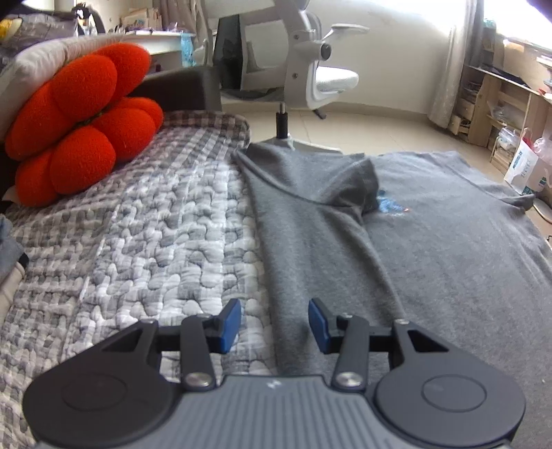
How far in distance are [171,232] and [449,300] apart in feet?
0.87

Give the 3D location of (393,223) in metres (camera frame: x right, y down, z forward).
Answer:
(0.124, -0.021, 0.247)

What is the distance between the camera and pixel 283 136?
1.04m

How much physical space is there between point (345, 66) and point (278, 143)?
1375 mm

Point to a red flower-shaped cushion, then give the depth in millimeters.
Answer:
[79, 128], 344 millimeters

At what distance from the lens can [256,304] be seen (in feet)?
0.62

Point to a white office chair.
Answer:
(303, 69)

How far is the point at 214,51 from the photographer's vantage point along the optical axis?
0.67 metres

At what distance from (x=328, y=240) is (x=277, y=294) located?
0.238ft

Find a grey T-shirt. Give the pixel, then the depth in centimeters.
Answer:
(431,249), 21.8 centimeters

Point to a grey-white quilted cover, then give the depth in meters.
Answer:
[145,249], 0.232 meters

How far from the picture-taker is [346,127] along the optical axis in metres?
1.69

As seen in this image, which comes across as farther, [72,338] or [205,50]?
[205,50]

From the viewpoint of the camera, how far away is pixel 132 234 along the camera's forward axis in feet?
0.81

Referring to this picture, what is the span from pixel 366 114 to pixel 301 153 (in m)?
2.04

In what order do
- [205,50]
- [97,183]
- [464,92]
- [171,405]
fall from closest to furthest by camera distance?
[171,405], [97,183], [205,50], [464,92]

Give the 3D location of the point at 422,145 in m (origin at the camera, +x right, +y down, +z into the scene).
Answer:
(1.052, -0.691, 1.511)

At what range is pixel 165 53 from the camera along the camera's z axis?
1.35 meters

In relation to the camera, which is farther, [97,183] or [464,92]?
[464,92]

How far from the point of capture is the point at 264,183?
0.29 metres

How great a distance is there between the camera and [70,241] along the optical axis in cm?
26.4
